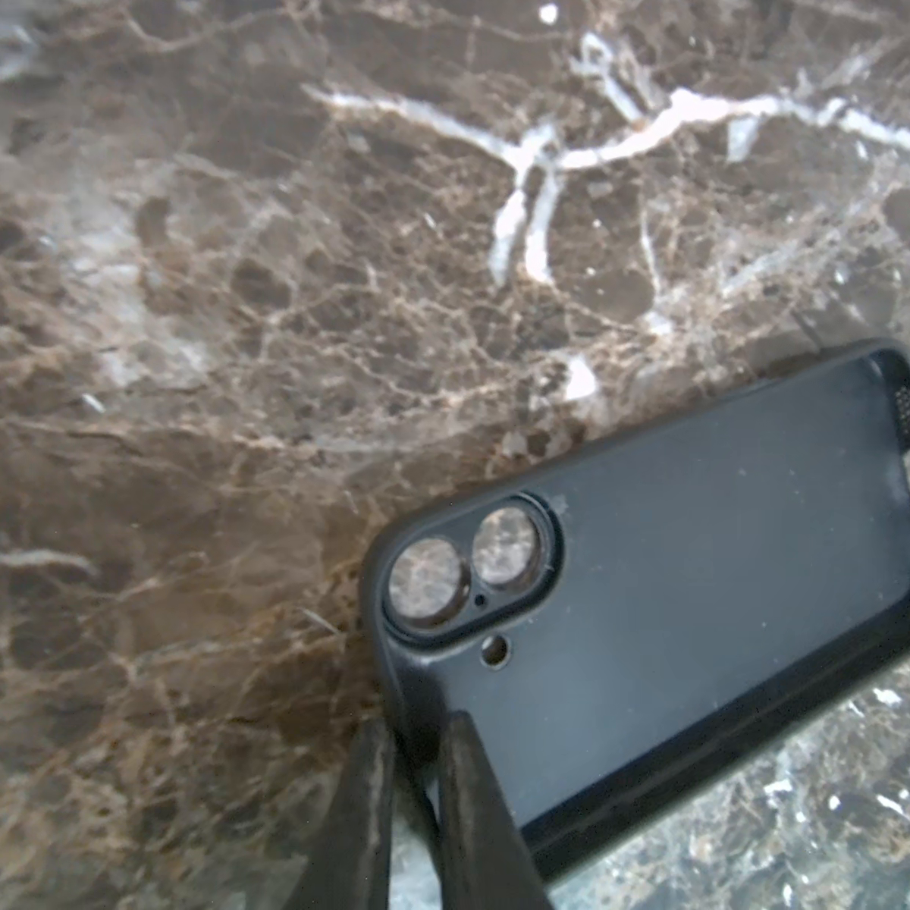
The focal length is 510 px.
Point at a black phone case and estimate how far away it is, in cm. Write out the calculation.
Pixel: (748, 566)
Edge pixels: (611, 437), (738, 760)
Apparent size = √((738 − 611)² + (760 − 437)²) = 347 px
Actual size ≈ 7.5 cm
Depth = focal length × actual size / apparent size = 510 × 7.5 / 347 = 11.0 cm
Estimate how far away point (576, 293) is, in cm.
11.1
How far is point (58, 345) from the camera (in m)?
0.084
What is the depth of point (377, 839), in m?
0.067
